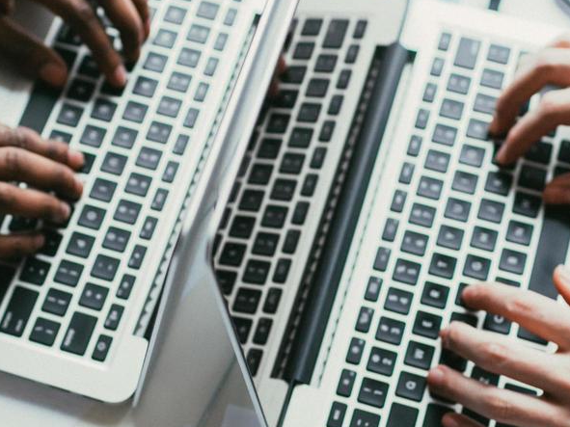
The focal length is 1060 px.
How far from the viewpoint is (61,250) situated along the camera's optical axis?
891 millimetres

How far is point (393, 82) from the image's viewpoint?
981 millimetres

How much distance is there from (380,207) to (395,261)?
52 mm

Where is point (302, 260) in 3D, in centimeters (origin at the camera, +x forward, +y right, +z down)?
(86, 1, 4)

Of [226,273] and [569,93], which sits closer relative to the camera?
[226,273]

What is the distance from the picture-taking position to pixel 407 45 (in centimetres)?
101

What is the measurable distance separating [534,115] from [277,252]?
0.87 feet

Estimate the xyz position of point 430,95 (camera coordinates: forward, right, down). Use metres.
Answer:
(0.99, 0.13, -0.11)

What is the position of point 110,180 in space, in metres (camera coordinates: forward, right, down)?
(0.93, -0.15, -0.03)

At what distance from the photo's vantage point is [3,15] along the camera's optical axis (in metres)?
0.98

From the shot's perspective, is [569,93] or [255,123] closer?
[255,123]

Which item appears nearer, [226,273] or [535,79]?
[226,273]

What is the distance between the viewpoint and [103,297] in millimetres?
871

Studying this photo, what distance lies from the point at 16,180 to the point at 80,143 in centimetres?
8

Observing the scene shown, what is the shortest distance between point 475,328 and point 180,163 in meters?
0.29

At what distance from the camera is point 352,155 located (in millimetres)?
935

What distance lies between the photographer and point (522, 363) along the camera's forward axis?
84cm

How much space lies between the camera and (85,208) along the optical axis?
0.91 meters

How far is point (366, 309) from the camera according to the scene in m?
0.89

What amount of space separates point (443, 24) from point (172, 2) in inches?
10.2

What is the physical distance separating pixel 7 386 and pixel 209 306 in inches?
7.2
